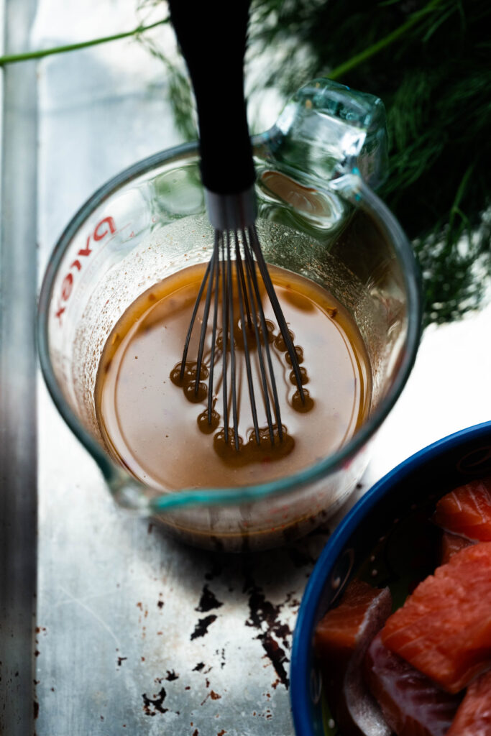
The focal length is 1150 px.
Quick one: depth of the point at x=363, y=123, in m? 0.334 m.
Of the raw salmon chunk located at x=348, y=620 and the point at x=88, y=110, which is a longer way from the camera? The point at x=88, y=110.
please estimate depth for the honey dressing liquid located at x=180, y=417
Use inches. 14.6 in.
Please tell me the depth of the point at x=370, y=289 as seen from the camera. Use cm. 36.7 cm.
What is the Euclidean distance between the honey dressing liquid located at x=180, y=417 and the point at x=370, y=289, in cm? 7.3 cm.
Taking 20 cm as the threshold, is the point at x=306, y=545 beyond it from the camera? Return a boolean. True
